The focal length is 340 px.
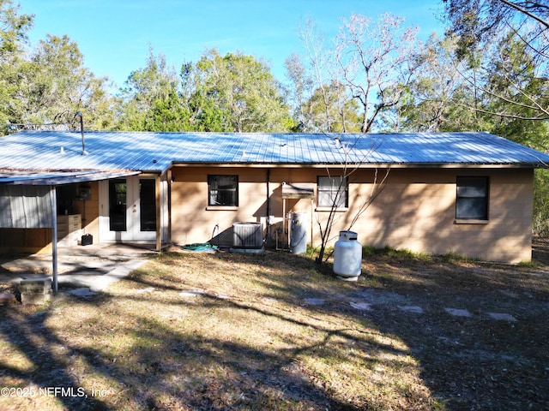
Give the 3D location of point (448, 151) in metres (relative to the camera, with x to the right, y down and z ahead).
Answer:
(5.46, -1.71, 10.81)

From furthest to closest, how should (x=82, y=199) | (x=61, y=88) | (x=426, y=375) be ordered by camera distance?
1. (x=61, y=88)
2. (x=82, y=199)
3. (x=426, y=375)

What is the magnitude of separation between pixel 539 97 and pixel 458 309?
7530mm

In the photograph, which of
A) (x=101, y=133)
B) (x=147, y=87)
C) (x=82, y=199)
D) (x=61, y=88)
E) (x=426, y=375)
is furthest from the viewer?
(x=147, y=87)

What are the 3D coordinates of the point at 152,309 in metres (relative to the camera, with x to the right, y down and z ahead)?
(-1.84, 1.57, 5.19)

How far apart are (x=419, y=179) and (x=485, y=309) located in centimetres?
497

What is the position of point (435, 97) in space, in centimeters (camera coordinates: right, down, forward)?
(1105, -746, 2364)

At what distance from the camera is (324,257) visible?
9.73m

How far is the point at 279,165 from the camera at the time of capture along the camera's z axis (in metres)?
9.98

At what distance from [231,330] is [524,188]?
981 cm

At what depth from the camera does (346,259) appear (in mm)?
7504

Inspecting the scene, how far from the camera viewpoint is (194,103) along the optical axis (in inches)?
1034

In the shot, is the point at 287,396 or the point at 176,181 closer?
the point at 287,396

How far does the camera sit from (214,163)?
9.93 m

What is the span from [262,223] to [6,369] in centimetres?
738

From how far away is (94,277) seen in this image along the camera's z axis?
669 cm

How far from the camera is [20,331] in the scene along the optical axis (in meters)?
4.21

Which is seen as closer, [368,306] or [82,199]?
[368,306]

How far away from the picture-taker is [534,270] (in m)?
9.49

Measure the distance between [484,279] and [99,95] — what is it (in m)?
31.8

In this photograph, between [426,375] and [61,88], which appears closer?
[426,375]

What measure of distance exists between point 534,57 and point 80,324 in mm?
9744

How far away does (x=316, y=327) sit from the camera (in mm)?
4953
